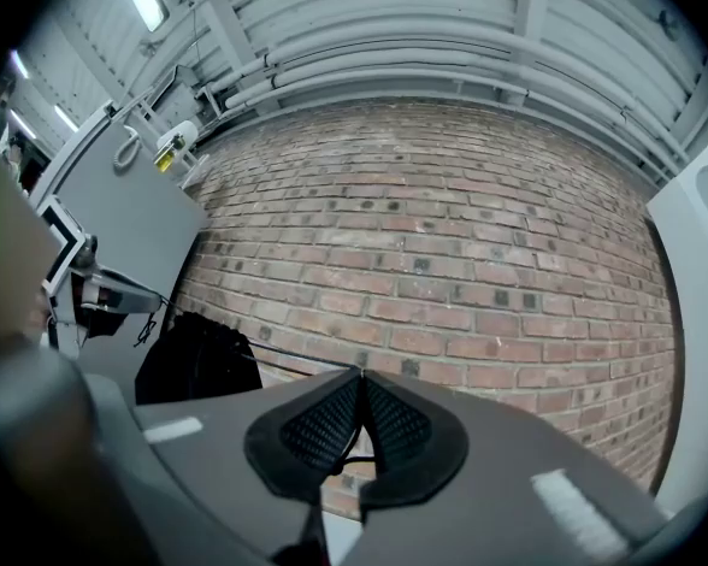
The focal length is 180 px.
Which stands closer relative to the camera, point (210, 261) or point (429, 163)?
point (429, 163)

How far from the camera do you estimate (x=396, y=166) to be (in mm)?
536

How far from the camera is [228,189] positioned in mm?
729

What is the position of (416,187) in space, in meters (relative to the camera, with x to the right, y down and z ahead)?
(0.184, -0.289, 0.490)

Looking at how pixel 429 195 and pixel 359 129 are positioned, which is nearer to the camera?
pixel 429 195

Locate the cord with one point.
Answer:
[293, 354]

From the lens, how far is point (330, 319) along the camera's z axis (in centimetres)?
41.3

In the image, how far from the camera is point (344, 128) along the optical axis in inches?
27.46

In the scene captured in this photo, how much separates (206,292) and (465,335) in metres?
0.774

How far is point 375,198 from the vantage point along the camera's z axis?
507 millimetres

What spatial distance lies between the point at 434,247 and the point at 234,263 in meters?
0.607

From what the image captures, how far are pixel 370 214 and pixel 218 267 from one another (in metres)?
0.542

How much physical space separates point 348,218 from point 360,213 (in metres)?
0.037

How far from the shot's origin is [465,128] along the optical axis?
558 millimetres

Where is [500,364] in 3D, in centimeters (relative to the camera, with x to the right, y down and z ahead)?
(30.6, 17.4, 29.8)

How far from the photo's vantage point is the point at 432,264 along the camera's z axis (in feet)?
1.322

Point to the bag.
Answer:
[196, 360]

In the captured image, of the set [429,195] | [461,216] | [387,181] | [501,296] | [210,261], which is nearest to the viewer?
[501,296]

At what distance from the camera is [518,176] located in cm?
42.9
